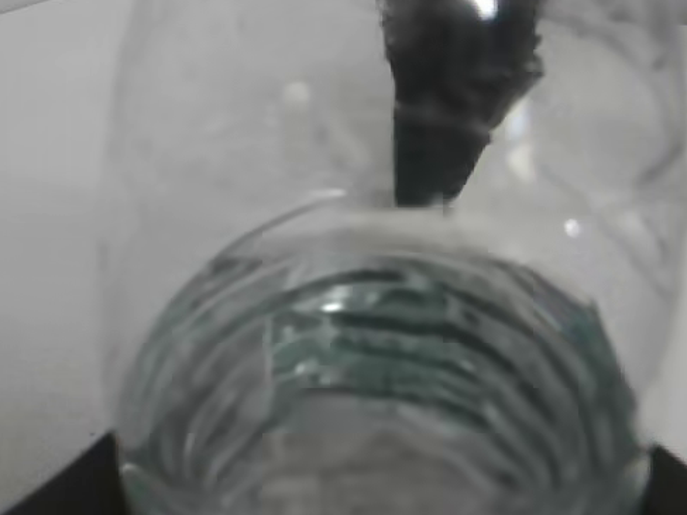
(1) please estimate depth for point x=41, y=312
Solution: 21.5 cm
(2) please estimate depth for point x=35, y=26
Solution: 38.7 cm
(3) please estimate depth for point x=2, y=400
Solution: 18.5 cm
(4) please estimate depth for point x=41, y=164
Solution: 28.2 cm
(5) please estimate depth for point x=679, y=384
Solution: 20.8 cm
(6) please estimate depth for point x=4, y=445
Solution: 17.4 cm
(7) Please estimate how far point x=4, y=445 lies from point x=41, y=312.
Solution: 5.1 cm
